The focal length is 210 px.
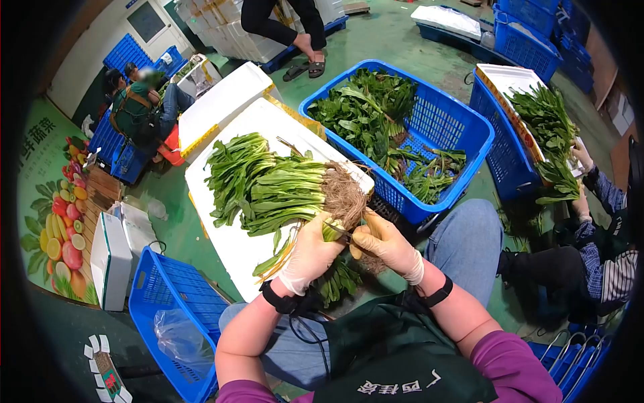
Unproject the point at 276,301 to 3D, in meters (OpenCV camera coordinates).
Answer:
(-0.084, 0.160, 0.283)

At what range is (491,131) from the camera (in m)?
0.50

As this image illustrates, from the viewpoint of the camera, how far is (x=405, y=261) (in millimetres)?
285

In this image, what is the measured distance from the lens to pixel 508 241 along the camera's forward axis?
63.9cm

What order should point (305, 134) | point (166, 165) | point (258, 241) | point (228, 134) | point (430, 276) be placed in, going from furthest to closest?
point (166, 165) → point (228, 134) → point (305, 134) → point (258, 241) → point (430, 276)

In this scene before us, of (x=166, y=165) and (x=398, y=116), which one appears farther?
(x=166, y=165)

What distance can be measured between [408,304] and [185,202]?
138.6cm

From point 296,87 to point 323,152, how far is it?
992 millimetres

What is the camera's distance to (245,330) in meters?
0.26

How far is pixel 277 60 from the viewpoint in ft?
4.50

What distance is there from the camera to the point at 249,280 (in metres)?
0.48

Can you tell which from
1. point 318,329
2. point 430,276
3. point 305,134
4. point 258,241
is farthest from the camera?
point 305,134

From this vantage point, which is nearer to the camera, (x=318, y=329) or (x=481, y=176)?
(x=318, y=329)

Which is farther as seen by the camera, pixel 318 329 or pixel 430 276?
pixel 318 329

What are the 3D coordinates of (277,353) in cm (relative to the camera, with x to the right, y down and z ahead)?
(-11.3, 32.4, 32.9)

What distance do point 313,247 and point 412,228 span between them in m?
0.54

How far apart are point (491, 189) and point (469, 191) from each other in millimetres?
135

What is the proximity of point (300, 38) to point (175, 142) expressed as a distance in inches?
44.84

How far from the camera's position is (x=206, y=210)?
593 millimetres

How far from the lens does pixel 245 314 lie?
27.6 cm

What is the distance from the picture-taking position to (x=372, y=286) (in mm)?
720

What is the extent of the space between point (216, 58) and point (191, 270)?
311.7 cm

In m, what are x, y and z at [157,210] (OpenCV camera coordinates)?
(-1.187, 0.082, 1.031)
